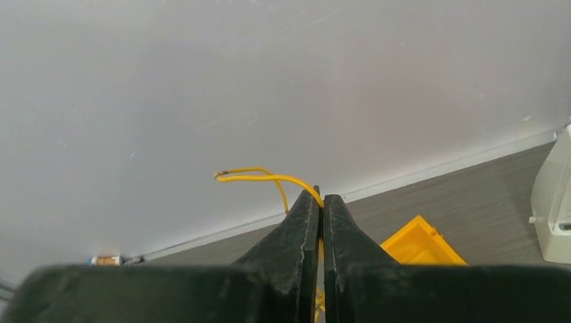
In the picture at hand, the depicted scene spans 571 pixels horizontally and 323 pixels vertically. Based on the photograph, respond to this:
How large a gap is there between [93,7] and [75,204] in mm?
377

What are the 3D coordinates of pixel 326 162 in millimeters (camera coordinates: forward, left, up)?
(644, -67, -1)

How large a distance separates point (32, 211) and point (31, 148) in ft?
0.54

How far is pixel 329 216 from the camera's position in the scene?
0.376 feet

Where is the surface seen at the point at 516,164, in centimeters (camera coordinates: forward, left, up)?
(59.0, -36.3, -0.5)

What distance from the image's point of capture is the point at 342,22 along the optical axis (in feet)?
1.51

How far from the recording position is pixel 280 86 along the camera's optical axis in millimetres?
530

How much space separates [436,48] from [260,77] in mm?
227

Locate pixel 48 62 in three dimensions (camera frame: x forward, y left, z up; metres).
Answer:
(0.497, 0.276, 0.116)

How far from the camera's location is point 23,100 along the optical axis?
0.54 meters

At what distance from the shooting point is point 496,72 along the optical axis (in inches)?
20.41

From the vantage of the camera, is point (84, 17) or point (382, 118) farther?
point (382, 118)

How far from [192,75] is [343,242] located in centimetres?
45.8

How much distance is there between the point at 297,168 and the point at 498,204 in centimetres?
31.4

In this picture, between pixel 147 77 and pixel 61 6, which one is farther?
pixel 147 77

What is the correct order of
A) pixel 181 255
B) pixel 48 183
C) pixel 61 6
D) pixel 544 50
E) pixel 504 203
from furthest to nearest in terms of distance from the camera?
pixel 181 255 > pixel 48 183 > pixel 504 203 > pixel 544 50 > pixel 61 6

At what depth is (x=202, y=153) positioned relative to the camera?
2.031 feet

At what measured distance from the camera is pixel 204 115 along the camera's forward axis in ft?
1.85

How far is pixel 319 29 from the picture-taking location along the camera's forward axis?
0.47 meters

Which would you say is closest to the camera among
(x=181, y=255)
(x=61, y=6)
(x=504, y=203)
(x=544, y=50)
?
(x=61, y=6)

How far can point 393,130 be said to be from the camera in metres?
0.59

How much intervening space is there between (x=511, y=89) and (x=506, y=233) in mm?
207

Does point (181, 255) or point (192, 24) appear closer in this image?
point (192, 24)
